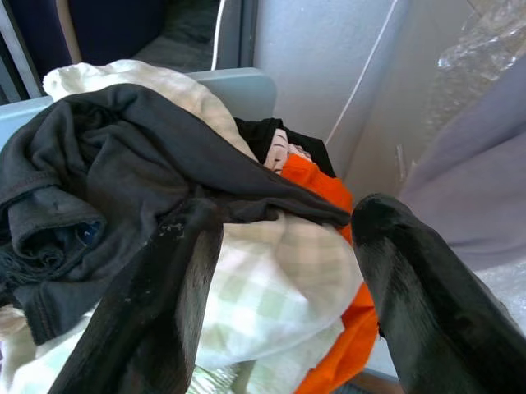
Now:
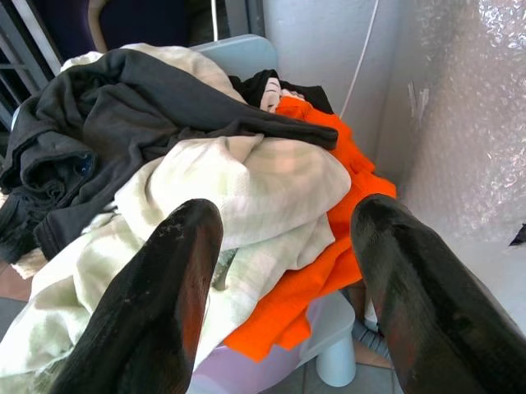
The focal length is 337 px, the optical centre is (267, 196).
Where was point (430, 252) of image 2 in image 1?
on the gripper
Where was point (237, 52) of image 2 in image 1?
[237, 86]
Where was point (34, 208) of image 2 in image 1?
[20, 273]
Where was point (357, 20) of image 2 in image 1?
[345, 59]
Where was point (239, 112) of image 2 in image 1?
[258, 179]
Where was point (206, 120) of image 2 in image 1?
[220, 181]
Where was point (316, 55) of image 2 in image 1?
[300, 83]
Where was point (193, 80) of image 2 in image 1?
[211, 136]
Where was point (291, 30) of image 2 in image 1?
[280, 55]
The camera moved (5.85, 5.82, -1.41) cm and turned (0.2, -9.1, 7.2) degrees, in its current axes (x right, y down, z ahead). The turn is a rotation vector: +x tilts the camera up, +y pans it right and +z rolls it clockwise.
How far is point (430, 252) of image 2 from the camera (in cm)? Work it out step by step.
Same point in image 1: it moves with the camera, so can't triangulate
Depth ≈ 6.8 cm
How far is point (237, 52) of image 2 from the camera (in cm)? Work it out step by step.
Same point in image 1: (237, 86)
Lens distortion: small
Corrected for the turn = (237, 86) rotated by (-0.2, 9.1, -7.2) degrees = (277, 89)
Shift in x = 277 - 237 = 40 px
Pixels from centre = 277 - 267 = 10 px
Depth = (focal length * move right - pixels from centre * move ahead) / shift = (337 * 5.85 - 10 * (-1.41)) / 40 = (1971.45 - (-14.1)) / 40 = 1985.55 / 40 = 49.6 cm
